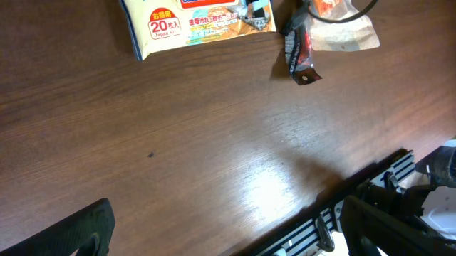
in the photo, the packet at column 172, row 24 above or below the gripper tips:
Above.
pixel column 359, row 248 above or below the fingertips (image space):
Below.
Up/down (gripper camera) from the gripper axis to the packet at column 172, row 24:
Up.
